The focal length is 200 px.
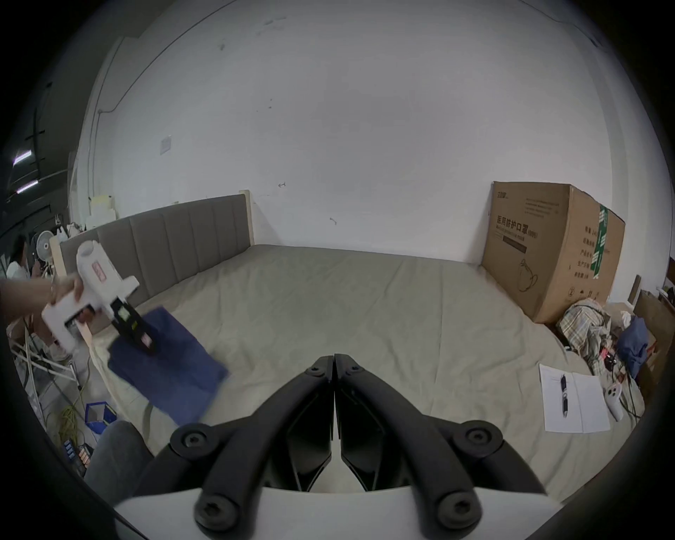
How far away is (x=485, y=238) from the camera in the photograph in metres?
0.941

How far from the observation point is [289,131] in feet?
3.275

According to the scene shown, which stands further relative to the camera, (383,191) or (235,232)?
(235,232)

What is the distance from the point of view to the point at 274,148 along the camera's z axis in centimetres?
106.1

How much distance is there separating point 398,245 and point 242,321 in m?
0.897

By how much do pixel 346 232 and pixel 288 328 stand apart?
0.769 meters

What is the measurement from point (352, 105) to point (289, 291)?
1027 millimetres

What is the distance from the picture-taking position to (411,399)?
0.307 metres

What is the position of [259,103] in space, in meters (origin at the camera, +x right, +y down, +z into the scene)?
(-0.514, -1.104, 0.951)

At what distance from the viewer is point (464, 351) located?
40.5 cm

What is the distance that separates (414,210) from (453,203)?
8.98 inches

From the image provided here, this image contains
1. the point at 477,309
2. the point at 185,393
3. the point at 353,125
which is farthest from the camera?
the point at 353,125

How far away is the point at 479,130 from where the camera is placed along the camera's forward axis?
28.27 inches

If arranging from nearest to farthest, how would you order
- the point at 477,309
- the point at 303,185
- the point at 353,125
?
the point at 477,309 < the point at 353,125 < the point at 303,185

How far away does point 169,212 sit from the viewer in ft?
2.152

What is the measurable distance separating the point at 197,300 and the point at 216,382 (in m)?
0.408

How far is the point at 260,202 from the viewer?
1.225 metres

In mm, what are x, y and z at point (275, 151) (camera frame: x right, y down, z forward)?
(-384, -740, 1068)

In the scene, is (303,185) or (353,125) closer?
(353,125)

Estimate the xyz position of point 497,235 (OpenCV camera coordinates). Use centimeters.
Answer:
(83.4, -18.5, 81.3)

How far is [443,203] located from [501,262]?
1.432 feet

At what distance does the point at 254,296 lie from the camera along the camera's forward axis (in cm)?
65.1

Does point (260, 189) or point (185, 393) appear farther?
point (260, 189)
